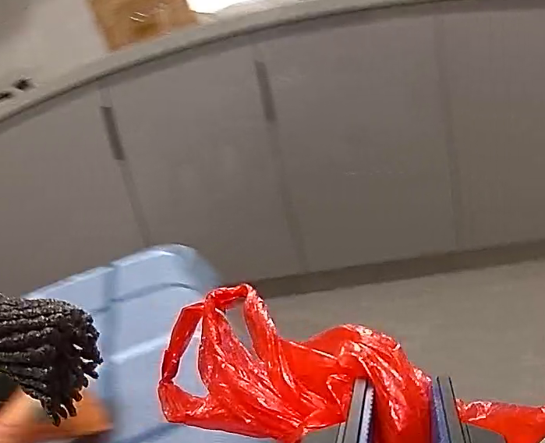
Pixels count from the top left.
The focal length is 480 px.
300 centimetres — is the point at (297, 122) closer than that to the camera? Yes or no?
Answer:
yes
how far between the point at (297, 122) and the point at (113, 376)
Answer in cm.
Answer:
approximately 89.4 centimetres
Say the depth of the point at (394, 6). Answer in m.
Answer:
approximately 1.003 metres
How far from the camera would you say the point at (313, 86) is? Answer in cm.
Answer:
approximately 111.3 centimetres
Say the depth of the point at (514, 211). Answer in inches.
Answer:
approximately 44.7 inches
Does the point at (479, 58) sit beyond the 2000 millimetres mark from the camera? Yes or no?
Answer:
no
